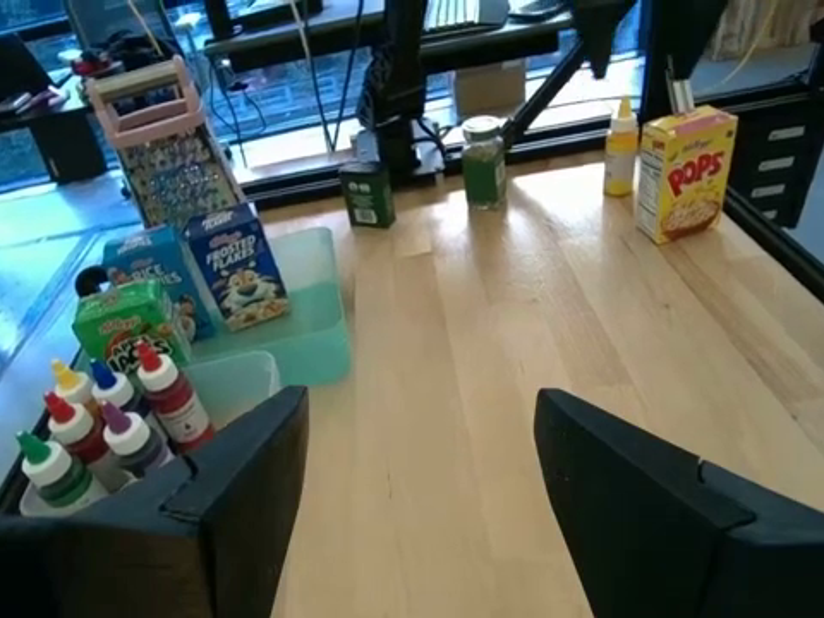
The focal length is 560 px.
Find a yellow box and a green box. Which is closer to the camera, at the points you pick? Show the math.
Yellow box: pixel (685, 138), depth: about 52.5 cm
Green box: pixel (129, 315), depth: about 46.6 cm
Comparison: 46.6 < 52.5
Closer: green box
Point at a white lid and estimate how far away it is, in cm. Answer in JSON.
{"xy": [45, 472], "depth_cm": 37.8}
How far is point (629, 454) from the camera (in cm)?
7.6
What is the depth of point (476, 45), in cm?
113.3
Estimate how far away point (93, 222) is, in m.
2.950
